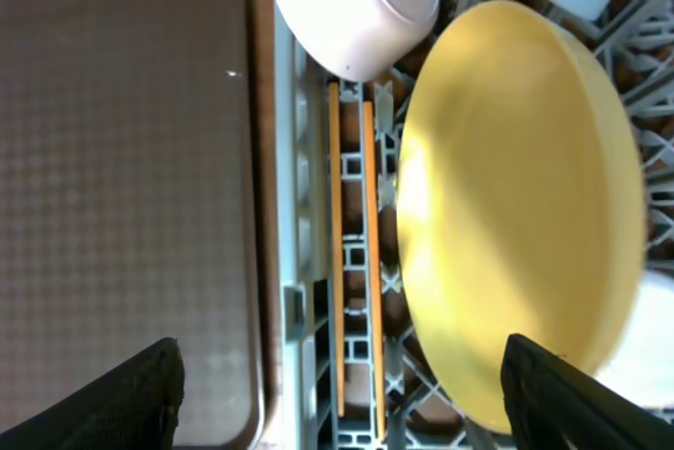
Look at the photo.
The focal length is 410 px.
**Question:** left or right for the yellow plate at x=513, y=214
**Answer:** right

**Question:** Shift needed to aim at the white bowl at x=351, y=30, excluding any forward motion? In cm, please. A rough figure will do.
**Answer:** 1 cm right and 8 cm up

**Question:** Looking at the image, how far left or right of the fingertips is the small pale cup at x=670, y=344? In cm, please. A rough figure will do.
**Answer:** 14 cm right

**Question:** How far must I push the gripper forward so the fingertips line up with the small pale cup at x=670, y=344? In cm, please. A rough figure will do.
**Answer:** ~6 cm

**Question:** Forward distance along the tool axis, fingertips to the white bowl at x=351, y=30? In cm, please. A rough figure will do.
**Answer:** ~17 cm

